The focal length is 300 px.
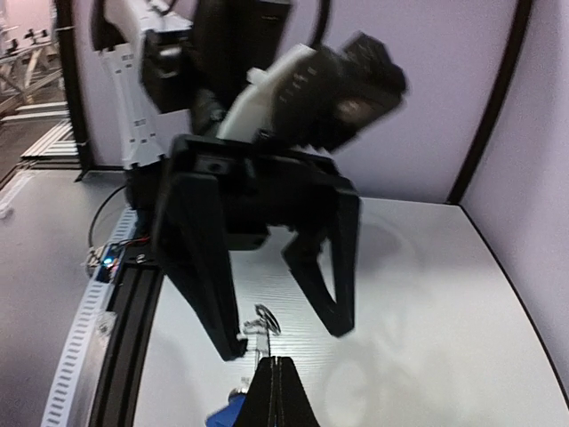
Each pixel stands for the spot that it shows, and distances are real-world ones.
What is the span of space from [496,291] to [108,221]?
812 mm

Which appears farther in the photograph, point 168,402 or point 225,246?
point 168,402

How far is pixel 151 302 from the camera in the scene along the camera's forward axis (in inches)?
16.77

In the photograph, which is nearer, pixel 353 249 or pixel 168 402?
pixel 353 249

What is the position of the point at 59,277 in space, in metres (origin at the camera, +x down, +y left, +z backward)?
(0.108, 0.375, -0.425)

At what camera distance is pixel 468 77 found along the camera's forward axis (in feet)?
1.915

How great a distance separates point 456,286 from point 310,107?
560mm

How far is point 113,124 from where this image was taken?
623mm

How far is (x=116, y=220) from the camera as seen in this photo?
0.555 meters

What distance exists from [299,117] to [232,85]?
85 mm

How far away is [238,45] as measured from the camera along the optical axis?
0.163 m

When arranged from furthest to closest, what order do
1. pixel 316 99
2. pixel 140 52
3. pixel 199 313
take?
1. pixel 140 52
2. pixel 199 313
3. pixel 316 99

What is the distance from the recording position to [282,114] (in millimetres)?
124

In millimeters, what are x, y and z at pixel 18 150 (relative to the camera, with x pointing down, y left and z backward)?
(-611, 2492, -2156)

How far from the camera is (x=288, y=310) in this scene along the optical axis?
45.0 centimetres

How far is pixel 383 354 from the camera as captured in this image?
40.0 cm

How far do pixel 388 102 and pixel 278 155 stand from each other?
0.070 metres

